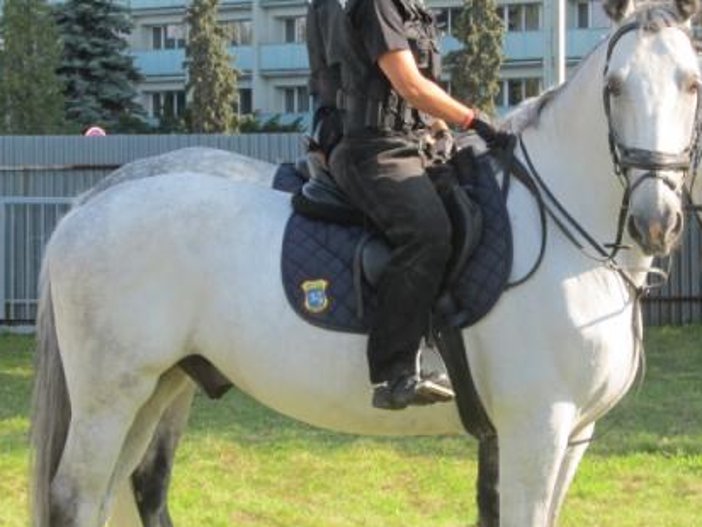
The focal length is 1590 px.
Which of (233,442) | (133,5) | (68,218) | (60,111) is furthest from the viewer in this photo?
(133,5)

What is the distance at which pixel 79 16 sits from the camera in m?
54.9

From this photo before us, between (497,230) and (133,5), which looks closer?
(497,230)

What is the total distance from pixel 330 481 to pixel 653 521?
2.29 metres

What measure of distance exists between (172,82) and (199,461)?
5486cm

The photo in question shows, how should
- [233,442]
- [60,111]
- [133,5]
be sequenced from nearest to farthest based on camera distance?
[233,442], [60,111], [133,5]

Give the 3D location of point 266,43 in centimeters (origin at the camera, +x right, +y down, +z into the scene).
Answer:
(-339, -878, 6329)

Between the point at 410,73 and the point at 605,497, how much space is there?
4.83m

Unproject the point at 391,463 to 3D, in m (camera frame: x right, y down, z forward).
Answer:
(0.28, 1.37, 10.94)

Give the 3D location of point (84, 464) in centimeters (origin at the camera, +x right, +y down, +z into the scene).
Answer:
(-106, 80, 636)

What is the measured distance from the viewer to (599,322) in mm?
5665

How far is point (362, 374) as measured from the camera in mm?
5967

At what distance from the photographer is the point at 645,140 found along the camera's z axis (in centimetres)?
541

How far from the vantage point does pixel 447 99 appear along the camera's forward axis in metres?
5.64

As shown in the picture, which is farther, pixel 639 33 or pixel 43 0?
pixel 43 0

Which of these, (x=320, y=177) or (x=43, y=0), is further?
(x=43, y=0)

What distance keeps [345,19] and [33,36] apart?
161ft

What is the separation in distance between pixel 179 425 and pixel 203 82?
161 ft

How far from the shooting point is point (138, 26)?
217 feet

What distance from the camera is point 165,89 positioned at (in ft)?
214

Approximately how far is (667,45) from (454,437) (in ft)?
22.5

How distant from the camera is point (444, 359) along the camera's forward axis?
581cm

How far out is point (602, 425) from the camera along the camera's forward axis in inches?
482
